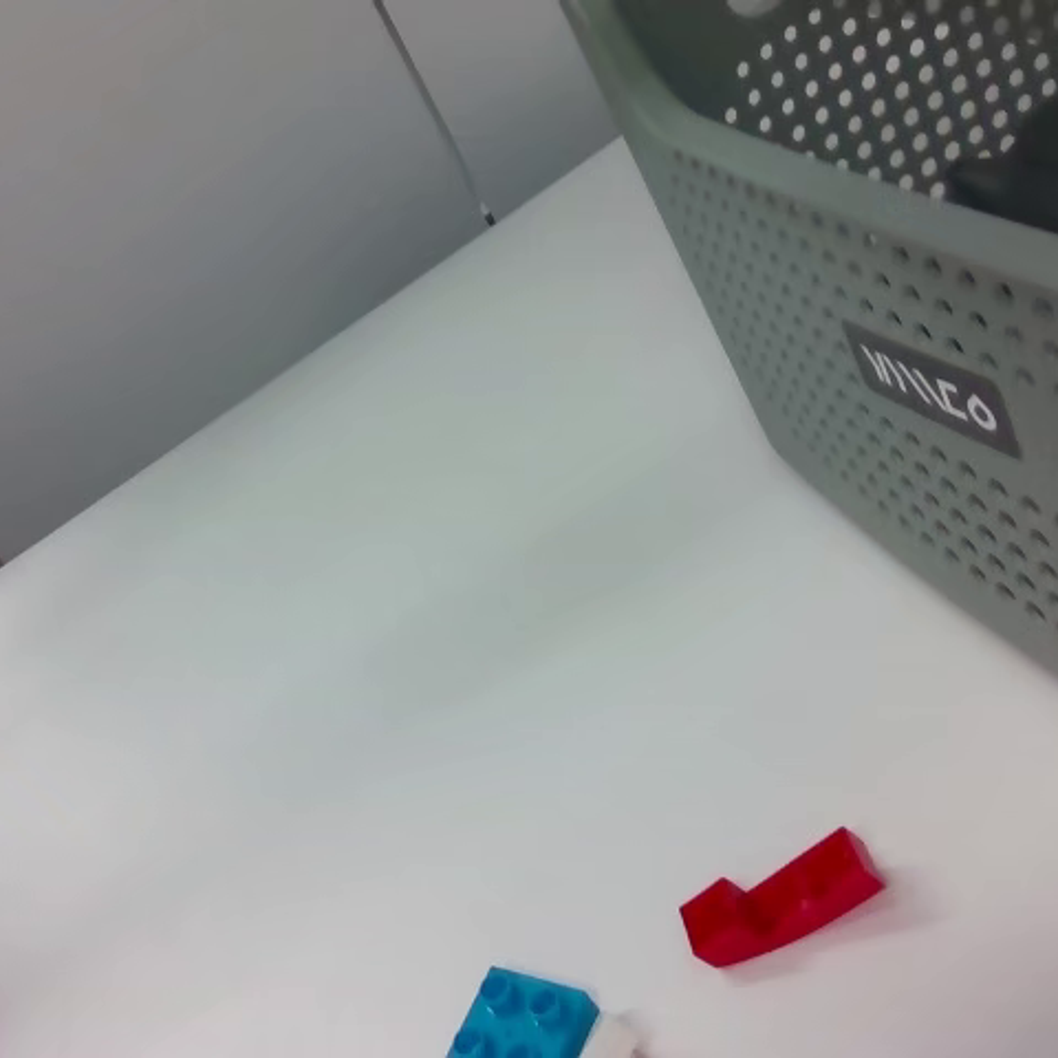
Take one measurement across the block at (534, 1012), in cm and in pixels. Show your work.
Real size: about 3.4 cm
Opposite edges: (468, 1012), (596, 1012)
Apparent size = 596 - 468 = 128 px
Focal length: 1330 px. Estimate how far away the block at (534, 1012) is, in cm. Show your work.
Distance = focal length * real size / apparent size = 1330 * 3.4 / 128 = 35.3 cm
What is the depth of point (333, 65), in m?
0.776
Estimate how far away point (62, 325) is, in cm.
80.9
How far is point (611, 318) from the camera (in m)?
0.604
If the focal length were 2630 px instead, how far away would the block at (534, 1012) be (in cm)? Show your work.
Distance = focal length * real size / apparent size = 2630 * 3.4 / 128 = 69.9 cm
